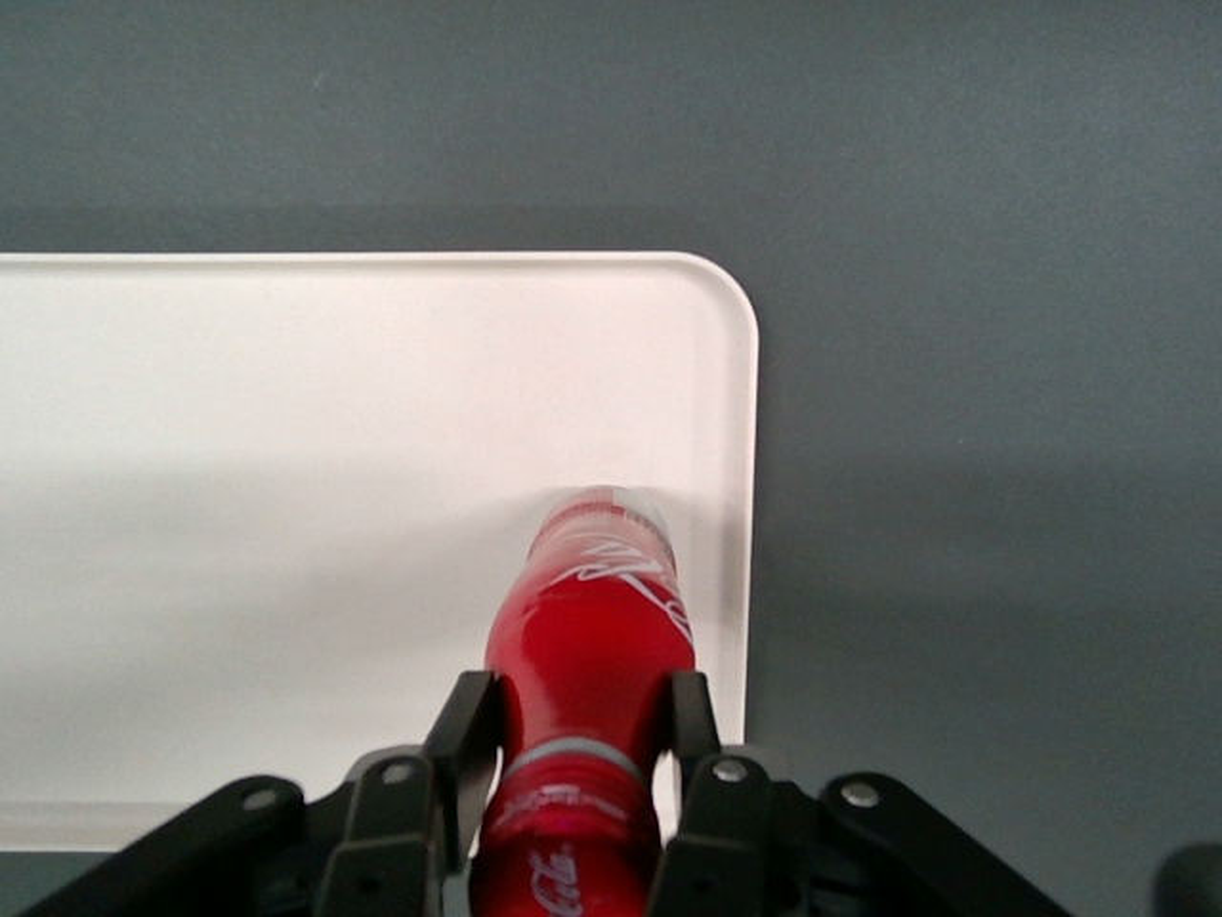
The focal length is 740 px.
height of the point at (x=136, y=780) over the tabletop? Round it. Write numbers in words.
zero centimetres

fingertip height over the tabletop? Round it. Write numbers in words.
sixteen centimetres

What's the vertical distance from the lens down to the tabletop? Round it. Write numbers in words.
thirty centimetres

